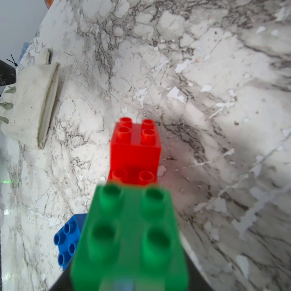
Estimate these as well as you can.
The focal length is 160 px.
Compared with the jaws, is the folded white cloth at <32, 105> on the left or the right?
For the folded white cloth at <32, 105>, it's left.

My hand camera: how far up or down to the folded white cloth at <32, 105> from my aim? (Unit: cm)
Looks like 1.5 cm up.

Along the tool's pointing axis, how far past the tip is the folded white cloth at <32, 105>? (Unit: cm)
Approx. 23.0 cm.

